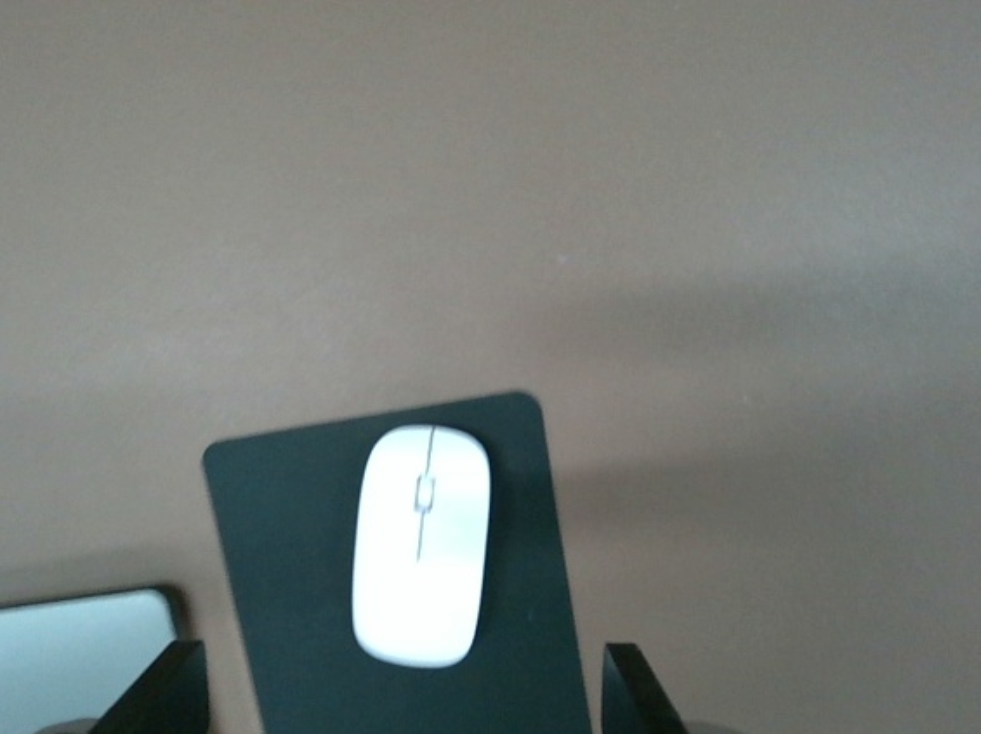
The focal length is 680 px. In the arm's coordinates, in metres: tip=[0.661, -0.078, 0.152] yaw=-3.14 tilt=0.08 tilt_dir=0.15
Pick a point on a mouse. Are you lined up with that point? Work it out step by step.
Mouse: at (424, 512)
Spot straight below the gripper: (446, 534)
Error right in the image ≈ -0.010 m
Error up in the image ≈ 0.010 m
Image right, in the arm's axes = (cos(yaw), sin(yaw)) = (cos(-3.14), sin(-3.14)) = (-1.000, -0.002)
Image up, in the arm's axes = (-sin(yaw), cos(yaw)) = (0.002, -1.000)
Move = error right × image right + error up × image up = -0.010 × (-1.000, -0.002) + 0.010 × (0.002, -1.000) = (0.010, -0.010) m
New position = tip + move = (0.661, -0.078) + (0.010, -0.010) = (0.671, -0.088) m
Length of the move = √(0.010² + (-0.010)²) = 0.014 m
Lined up (within 0.02 m)? 0.014 < 0.02, so yes
